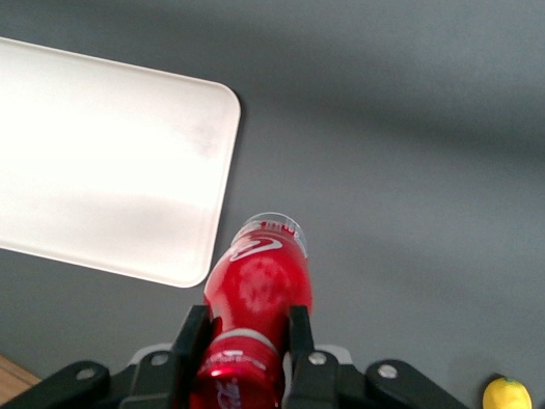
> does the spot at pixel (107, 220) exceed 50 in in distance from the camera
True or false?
false
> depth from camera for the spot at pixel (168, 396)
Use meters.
Depth: 0.096 m.
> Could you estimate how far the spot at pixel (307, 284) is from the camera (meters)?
About 0.170 m from the camera.
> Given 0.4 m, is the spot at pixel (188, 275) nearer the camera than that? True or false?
false
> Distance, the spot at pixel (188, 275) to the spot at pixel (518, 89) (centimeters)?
About 48.4 cm.
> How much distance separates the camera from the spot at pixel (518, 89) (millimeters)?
That's 496 mm.
